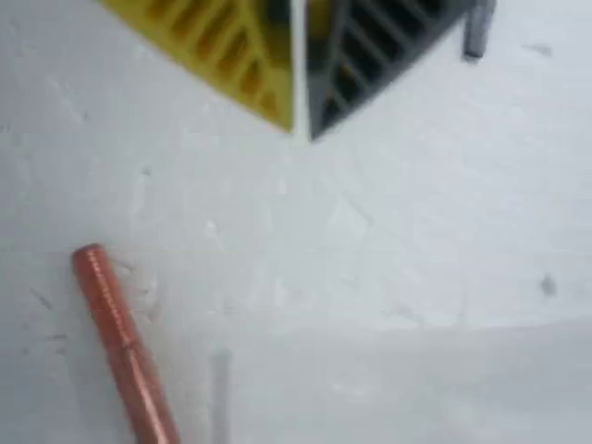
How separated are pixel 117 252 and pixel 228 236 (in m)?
0.065

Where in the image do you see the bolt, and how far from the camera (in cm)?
[120,342], 22.8 cm

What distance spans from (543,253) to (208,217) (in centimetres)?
18.7

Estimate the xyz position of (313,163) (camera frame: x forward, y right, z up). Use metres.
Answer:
(0.239, 0.015, 0.030)

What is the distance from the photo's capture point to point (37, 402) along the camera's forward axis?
24.2 centimetres

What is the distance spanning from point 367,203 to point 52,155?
0.604 ft

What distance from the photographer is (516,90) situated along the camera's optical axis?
235 millimetres

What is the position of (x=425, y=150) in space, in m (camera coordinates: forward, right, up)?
(0.236, 0.078, 0.037)

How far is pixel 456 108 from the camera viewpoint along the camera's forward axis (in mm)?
237

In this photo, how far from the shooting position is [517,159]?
0.235 metres

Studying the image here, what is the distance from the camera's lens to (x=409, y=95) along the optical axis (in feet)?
0.781

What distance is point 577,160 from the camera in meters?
0.233

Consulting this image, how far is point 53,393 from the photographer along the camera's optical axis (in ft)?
0.794

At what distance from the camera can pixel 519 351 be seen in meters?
0.232

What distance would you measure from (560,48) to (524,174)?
7.3cm
